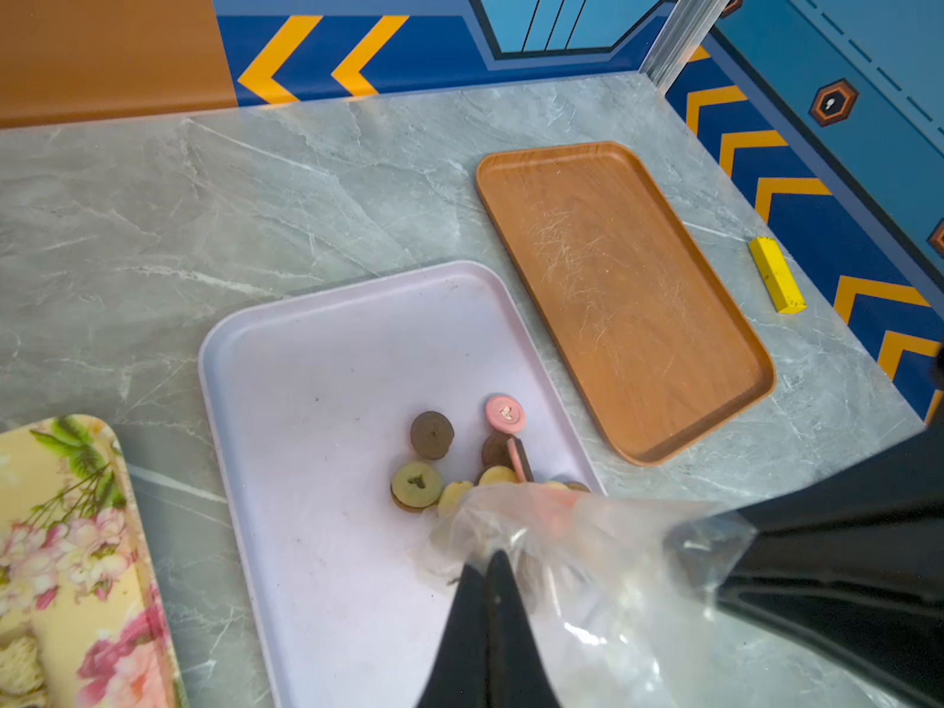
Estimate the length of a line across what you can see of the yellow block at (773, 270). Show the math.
True span ≈ 9.3 cm
Edges: (758, 237), (794, 313)
Span in the image = √((794 − 758)² + (313 − 237)²) = 84 px
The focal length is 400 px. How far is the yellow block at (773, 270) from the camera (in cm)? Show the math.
Depth = focal length × true span / span in the image = 400 × 9.3 / 84 = 44.3 cm
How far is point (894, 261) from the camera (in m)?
0.48
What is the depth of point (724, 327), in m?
0.41
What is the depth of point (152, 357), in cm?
24.5
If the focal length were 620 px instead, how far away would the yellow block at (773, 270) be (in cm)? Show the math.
Depth = focal length × true span / span in the image = 620 × 9.3 / 84 = 68.6 cm
